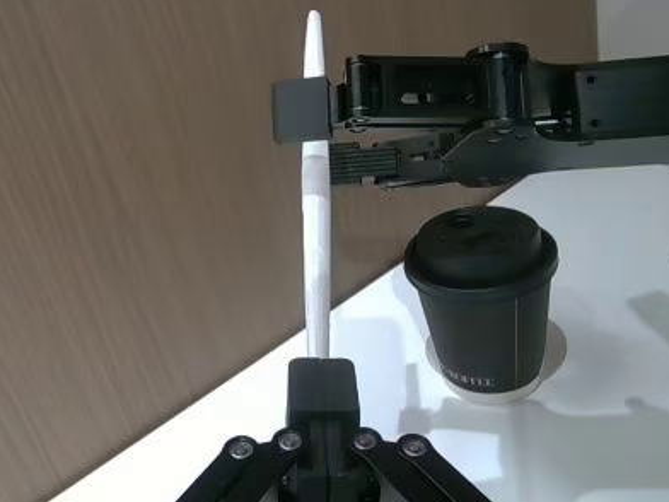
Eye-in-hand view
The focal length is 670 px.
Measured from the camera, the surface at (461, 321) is 39.3 centimetres away.
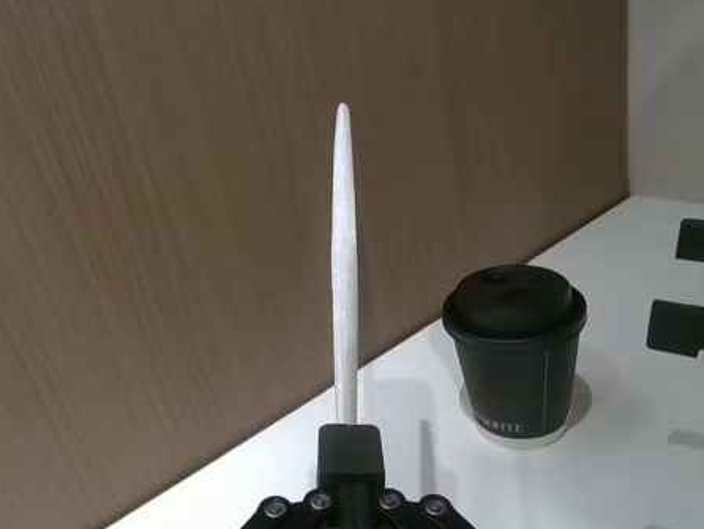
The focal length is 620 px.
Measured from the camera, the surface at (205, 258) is 43.1 centimetres away.
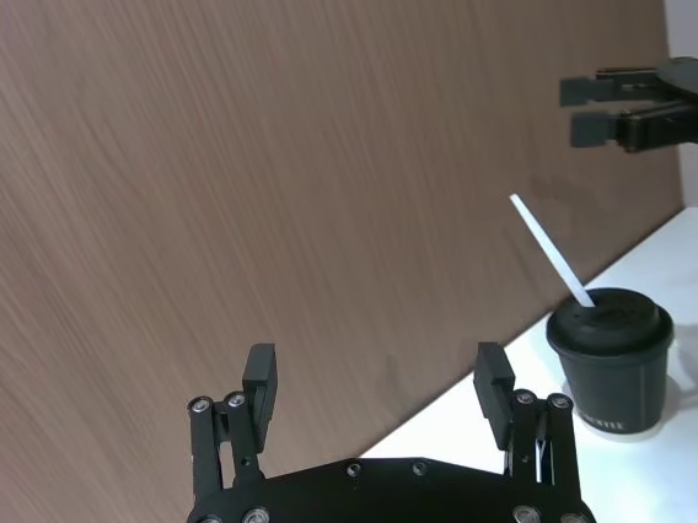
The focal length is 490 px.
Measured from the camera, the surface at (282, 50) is 37.1 centimetres away.
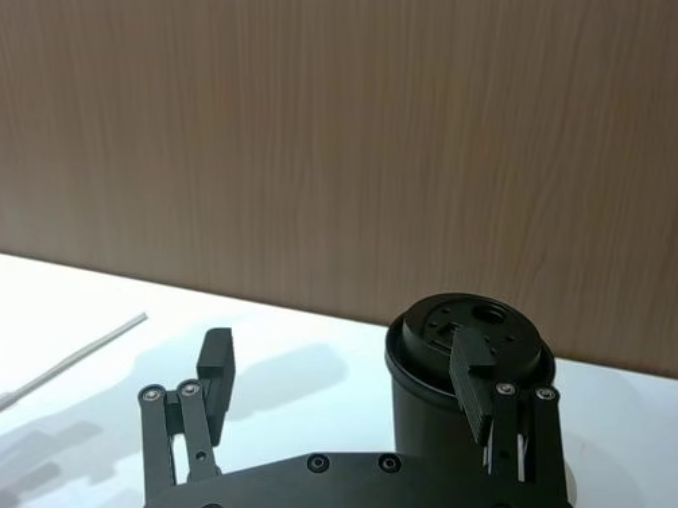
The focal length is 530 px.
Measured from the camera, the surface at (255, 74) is 42.4 centimetres away.
